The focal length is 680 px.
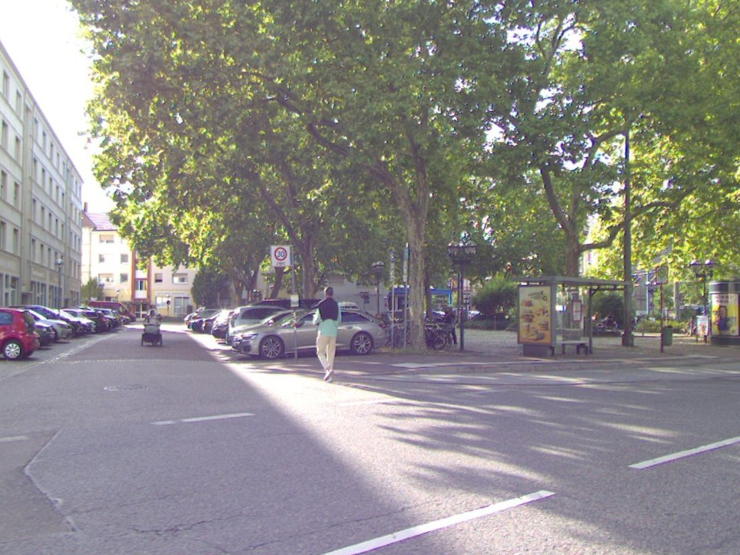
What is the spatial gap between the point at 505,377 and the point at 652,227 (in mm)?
29309

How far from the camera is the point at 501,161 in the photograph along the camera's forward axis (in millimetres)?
20420

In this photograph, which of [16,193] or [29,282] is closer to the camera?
[16,193]

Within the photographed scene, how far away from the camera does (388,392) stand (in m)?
11.3

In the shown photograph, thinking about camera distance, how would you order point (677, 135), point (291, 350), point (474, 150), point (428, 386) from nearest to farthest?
point (428, 386) < point (291, 350) < point (677, 135) < point (474, 150)

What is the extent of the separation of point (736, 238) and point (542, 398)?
1755 inches

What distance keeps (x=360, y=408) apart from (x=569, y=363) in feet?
38.2

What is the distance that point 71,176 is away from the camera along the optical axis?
71.8 meters

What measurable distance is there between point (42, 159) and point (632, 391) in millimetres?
53581

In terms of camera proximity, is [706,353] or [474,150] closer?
[706,353]

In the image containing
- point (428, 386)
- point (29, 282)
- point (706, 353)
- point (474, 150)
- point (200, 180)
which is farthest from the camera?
point (29, 282)

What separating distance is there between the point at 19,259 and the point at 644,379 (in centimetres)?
4454

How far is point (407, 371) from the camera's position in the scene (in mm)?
14951

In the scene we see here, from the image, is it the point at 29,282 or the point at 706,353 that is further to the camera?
the point at 29,282

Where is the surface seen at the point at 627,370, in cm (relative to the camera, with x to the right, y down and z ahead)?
(616, 217, 1772)

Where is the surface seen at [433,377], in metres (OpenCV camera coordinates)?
(1.25, 1.93, 14.11)

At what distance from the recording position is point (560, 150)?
74.1 feet

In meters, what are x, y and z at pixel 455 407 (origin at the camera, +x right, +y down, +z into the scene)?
(1.11, 1.69, 9.45)

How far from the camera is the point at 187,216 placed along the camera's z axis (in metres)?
41.8

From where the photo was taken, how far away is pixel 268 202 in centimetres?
4185

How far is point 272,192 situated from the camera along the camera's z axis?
45.5 meters

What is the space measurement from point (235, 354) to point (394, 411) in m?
11.2

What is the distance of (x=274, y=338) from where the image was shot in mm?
19912
